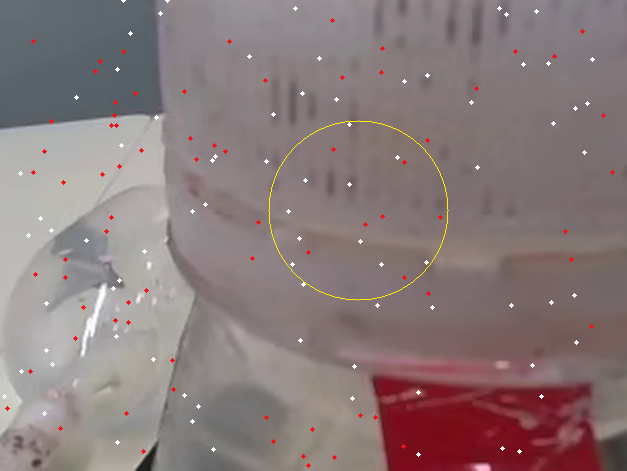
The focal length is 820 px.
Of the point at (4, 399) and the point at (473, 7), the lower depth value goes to the point at (473, 7).
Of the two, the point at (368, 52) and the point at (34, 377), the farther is the point at (34, 377).
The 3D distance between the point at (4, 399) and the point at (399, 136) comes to 29.1 cm.
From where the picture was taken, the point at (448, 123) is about 6.7 cm away.
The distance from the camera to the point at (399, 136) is 6.7 cm.
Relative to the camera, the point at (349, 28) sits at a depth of 6.6 cm.
